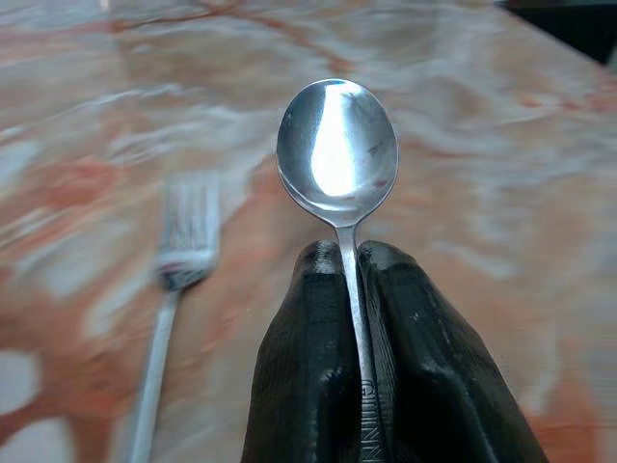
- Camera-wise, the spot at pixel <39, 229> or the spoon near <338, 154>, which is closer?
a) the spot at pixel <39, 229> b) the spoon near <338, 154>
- b) the spoon near <338, 154>
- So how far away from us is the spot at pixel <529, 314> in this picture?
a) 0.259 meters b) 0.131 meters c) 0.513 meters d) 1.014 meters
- b) 0.131 meters
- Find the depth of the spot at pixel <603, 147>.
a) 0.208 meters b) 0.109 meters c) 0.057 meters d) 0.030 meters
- a) 0.208 meters
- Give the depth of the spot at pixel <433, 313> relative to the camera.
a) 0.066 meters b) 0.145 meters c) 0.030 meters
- a) 0.066 meters
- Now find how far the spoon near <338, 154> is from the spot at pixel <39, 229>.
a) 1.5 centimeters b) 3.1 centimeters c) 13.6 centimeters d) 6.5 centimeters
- c) 13.6 centimeters
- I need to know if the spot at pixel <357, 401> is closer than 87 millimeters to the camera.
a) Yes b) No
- a) Yes
